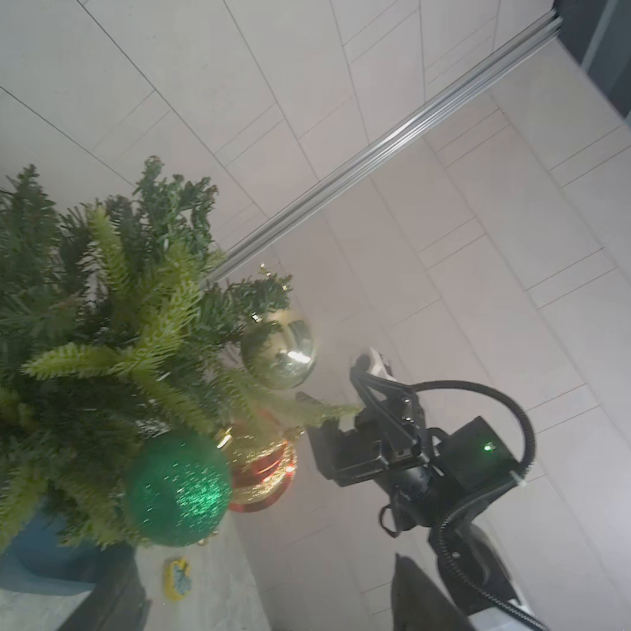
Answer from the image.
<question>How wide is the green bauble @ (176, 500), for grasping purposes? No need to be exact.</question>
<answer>5 cm</answer>
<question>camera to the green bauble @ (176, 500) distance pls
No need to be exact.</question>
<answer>18 cm</answer>
